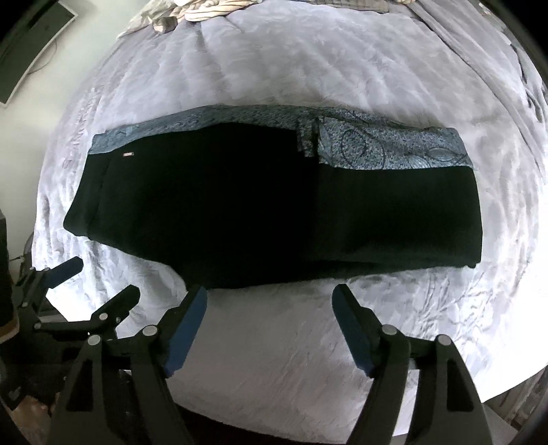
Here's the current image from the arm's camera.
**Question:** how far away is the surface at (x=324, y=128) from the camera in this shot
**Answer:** About 18.2 cm.

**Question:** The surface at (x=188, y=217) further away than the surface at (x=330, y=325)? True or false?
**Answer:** True.

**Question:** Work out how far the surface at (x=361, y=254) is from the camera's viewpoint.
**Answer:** About 16.6 cm.

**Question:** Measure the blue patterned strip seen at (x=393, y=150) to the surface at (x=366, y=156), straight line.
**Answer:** About 3.1 cm.

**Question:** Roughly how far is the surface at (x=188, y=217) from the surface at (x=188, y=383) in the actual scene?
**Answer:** About 20.2 cm.

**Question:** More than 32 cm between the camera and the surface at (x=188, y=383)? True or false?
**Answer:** False.

